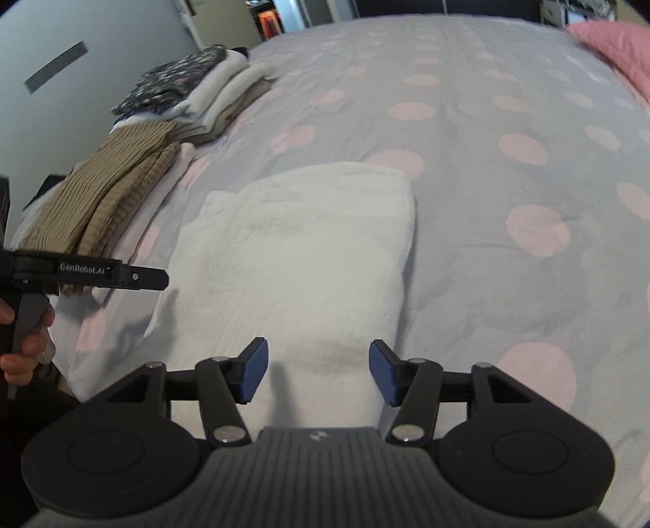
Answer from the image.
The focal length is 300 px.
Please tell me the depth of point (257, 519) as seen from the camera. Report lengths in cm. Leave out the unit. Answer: 3.5
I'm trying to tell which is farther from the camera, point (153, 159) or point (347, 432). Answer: point (153, 159)
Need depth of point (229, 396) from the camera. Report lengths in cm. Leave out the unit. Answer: 7.2
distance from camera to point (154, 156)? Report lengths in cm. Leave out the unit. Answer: 38.0
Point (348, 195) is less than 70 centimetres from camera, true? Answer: Yep
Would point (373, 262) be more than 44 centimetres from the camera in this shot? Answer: Nope
